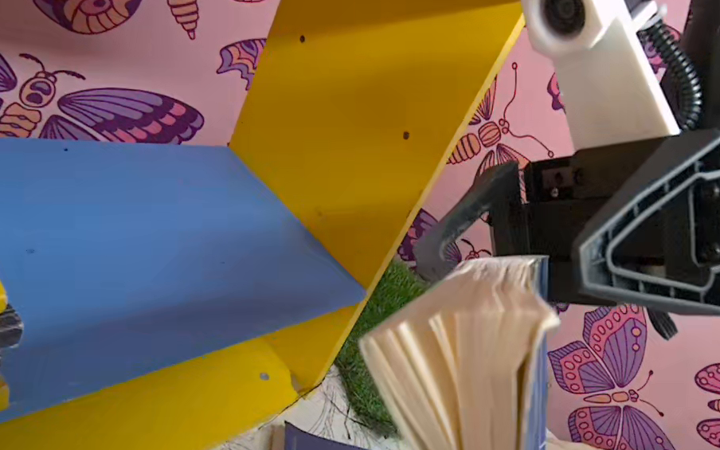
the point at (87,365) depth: 12 in.
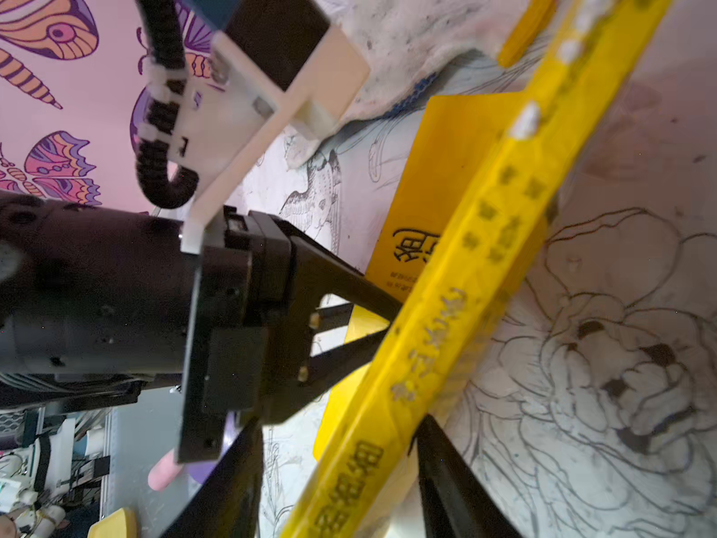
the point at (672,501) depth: 4 in.
